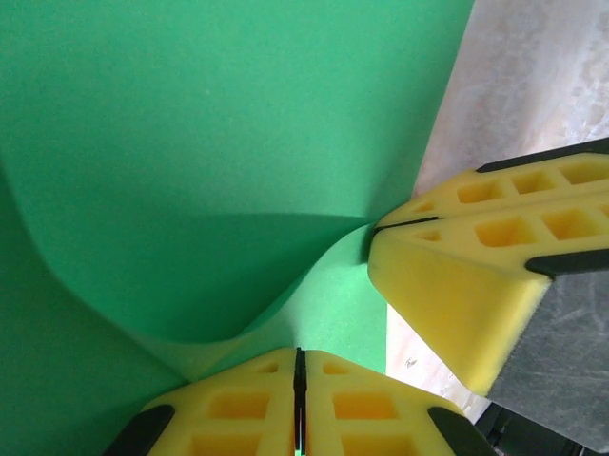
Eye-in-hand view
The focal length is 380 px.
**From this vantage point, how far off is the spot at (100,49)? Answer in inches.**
It's about 1.7 in away.

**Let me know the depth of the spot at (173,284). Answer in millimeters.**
That's 62 mm.

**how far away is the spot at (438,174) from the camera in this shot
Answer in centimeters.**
That's 11.4 cm.

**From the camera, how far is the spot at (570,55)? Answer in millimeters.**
Close to 158 mm.

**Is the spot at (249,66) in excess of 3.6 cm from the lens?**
Yep.

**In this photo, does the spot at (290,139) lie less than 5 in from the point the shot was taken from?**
Yep.

